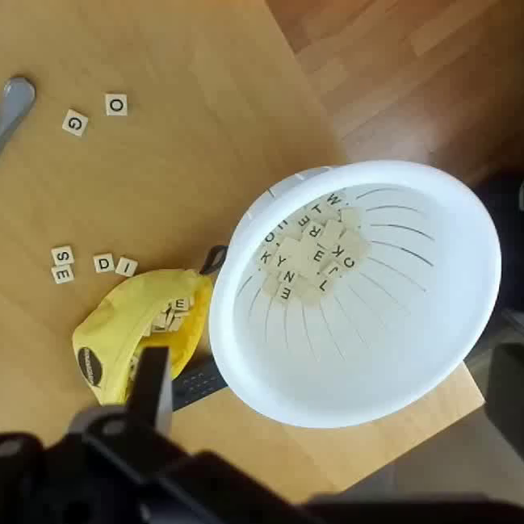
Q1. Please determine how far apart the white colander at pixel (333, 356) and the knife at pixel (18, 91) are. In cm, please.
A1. 39.5 cm.

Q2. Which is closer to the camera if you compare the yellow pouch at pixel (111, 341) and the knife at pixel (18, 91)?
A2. The knife.

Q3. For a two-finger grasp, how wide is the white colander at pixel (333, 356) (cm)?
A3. 26.5 cm.

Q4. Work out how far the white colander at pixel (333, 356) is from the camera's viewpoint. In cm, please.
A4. 61.9 cm.

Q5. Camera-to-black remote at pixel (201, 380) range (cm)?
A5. 69.3 cm.

